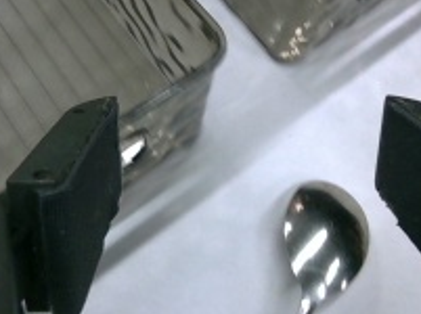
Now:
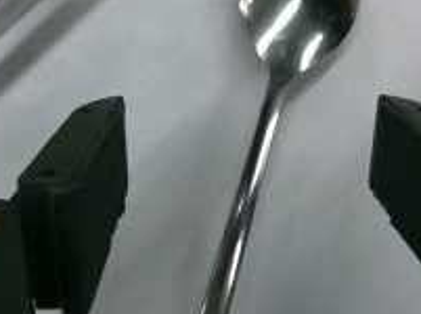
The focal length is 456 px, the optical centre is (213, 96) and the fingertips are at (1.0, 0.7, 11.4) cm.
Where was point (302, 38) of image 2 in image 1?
[327, 261]
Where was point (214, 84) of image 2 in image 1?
[258, 292]
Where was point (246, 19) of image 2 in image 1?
[286, 243]
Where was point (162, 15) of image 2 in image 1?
[225, 233]
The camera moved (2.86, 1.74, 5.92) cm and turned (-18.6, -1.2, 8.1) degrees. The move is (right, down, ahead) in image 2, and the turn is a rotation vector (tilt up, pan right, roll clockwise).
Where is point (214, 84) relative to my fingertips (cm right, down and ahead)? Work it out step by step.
In image 1: (258, 292)
Lens distortion: small
Without the rotation = (258, 292) rotated by (18.6, 1.2, -8.1) degrees = (279, 126)
Disparity in x = 279 − 214 = 65 px
Pixels from centre = 279 − 213 = 66 px
Depth = (focal length × move right − pixels from centre × move ahead) ÷ disparity = (456 × 2.86 − 66 × 5.92) ÷ 65 = (1304.16 − 390.72) ÷ 65 = 913.44 ÷ 65 = 14.1 cm
Right of the camera = (x − centre x) × depth ÷ focal length = (214 − 213) × 14.1 ÷ 456 = 0.0 cm
Down from the camera = (y − centre y) × depth ÷ focal length = (84 − 96) × 14.1 ÷ 456 = -0.4 cm
From the fingertips = (right, down, depth) − fingertips = (0.0, -0.4, 14.1) − (1.0, 0.7, 11.4) = (-1.0, -1.1, 2.7) cm
Between the fingers? no
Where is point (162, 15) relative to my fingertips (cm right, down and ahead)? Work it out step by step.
In image 1: (225, 233)
Lens distortion: small
Without the rotation = (225, 233) rotated by (18.6, 1.2, -8.1) degrees = (242, 78)
Disparity in x = 242 − 162 = 80 px
Pixels from centre = 242 − 213 = 29 px
Depth = (focal length × move right − pixels from centre × move ahead) ÷ disparity = (456 × 2.86 − 29 × 5.92) ÷ 80 = (1304.16 − 171.68) ÷ 80 = 1132.48 ÷ 80 = 14.2 cm
Right of the camera = (x − centre x) × depth ÷ focal length = (162 − 213) × 14.2 ÷ 456 = -1.6 cm
Down from the camera = (y − centre y) × depth ÷ focal length = (15 − 96) × 14.2 ÷ 456 = -2.5 cm
From the fingertips = (right, down, depth) − fingertips = (-1.6, -2.5, 14.2) − (1.0, 0.7, 11.4) = (-2.6, -3.2, 2.8) cm
Between the fingers? no
